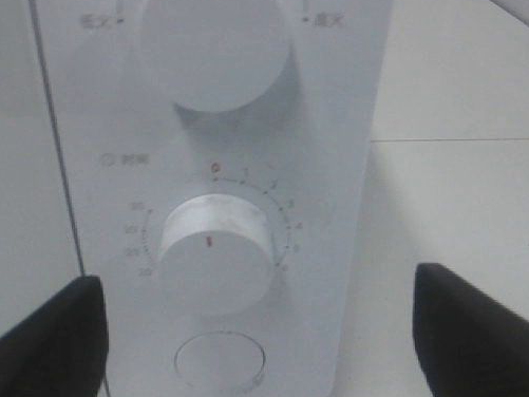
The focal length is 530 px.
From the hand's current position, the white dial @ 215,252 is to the left.
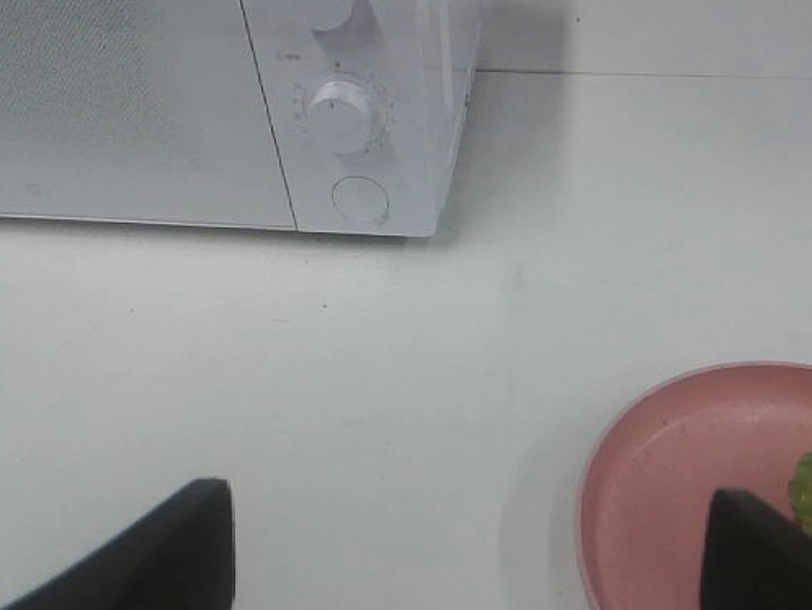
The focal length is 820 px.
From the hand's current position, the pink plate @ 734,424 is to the right.
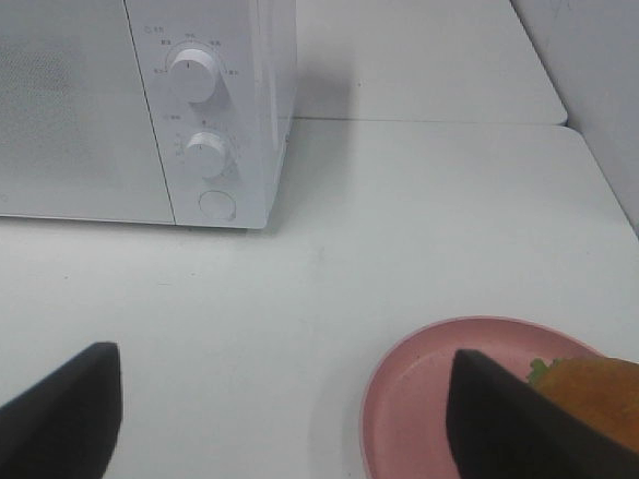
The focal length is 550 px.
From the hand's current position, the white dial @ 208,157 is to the left.
